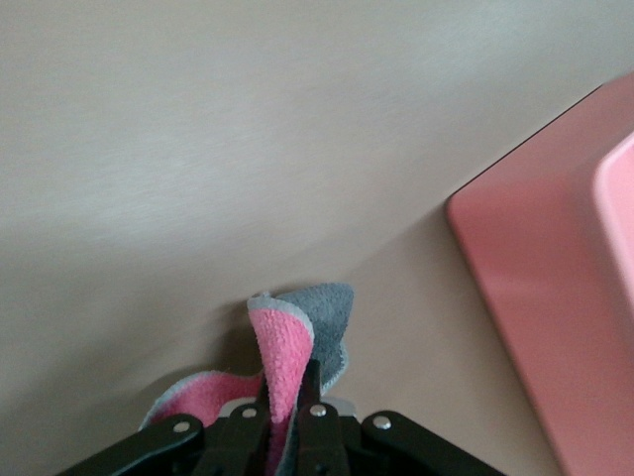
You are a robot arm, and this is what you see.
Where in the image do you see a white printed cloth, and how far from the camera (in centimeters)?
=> Not in frame.
What depth does the camera see the cloth near (297,347) at?
=> 13.8 cm.
Say which is more distant from the camera: the spot at (420,121) or the spot at (150,345).
=> The spot at (420,121).
